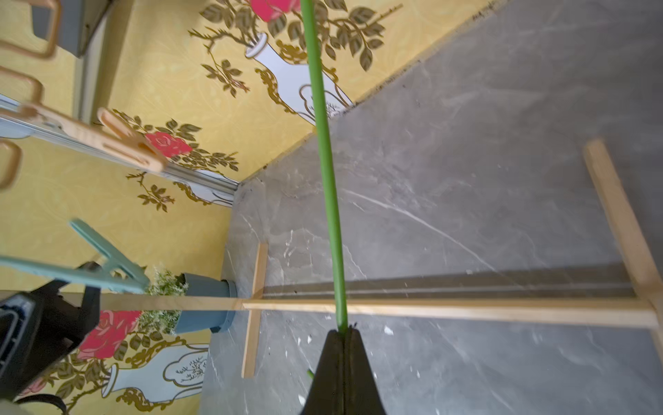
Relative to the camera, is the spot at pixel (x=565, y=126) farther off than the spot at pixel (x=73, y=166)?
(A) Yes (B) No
(B) No
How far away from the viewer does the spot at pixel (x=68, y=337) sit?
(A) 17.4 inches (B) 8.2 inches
(B) 8.2 inches
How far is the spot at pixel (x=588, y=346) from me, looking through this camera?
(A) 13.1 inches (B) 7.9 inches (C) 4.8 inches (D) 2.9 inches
(B) 7.9 inches
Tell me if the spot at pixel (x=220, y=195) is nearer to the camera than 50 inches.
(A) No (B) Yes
(B) Yes
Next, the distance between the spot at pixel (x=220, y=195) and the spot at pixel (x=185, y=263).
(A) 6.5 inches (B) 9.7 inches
(B) 9.7 inches
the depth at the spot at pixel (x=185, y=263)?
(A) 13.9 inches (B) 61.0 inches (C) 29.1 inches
(C) 29.1 inches
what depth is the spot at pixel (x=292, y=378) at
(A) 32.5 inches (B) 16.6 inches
(B) 16.6 inches
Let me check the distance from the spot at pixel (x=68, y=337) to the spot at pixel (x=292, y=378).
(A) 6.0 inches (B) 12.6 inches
(B) 12.6 inches
